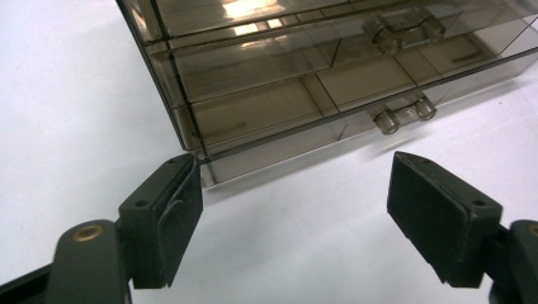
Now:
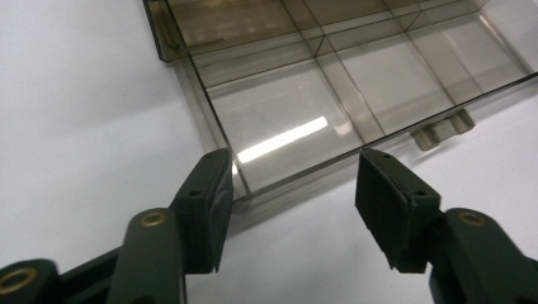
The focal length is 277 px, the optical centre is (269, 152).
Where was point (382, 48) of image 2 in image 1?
[409, 124]
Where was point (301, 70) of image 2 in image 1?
[323, 153]
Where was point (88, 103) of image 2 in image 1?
[114, 195]
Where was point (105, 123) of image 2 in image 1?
hidden
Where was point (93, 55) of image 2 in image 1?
[122, 145]
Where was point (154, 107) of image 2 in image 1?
hidden
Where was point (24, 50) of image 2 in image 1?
[63, 143]
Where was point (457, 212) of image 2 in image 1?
on the gripper
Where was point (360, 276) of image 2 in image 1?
out of view
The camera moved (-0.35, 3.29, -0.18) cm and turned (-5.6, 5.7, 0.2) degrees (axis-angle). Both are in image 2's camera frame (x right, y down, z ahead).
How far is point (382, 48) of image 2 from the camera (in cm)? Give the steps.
Same point in image 1: (409, 124)
Lens distortion: small
With the camera's turn undone = (409, 124) rotated by (5.6, -5.7, -0.2) degrees = (378, 98)
Shift in y = 98 - 48 = 50 px
Pixels from centre = 98 - 152 = -54 px
Depth = (focal length · move down - pixels from centre · move ahead) / shift = (277 · 3.29 - (-54) · (-0.18)) / 50 = (911.33 - 9.72) / 50 = 901.61 / 50 = 18.0 cm
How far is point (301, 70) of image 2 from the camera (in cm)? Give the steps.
Same point in image 1: (323, 153)
Lens distortion: small
With the camera's turn undone = (323, 153) rotated by (5.6, -5.7, -0.2) degrees = (295, 126)
Shift in y = 126 - 70 = 56 px
Pixels from centre = 126 - 152 = -26 px
Depth = (focal length · move down - pixels from centre · move ahead) / shift = (277 · 3.29 - (-26) · (-0.18)) / 56 = (911.33 - 4.68) / 56 = 906.65 / 56 = 16.2 cm
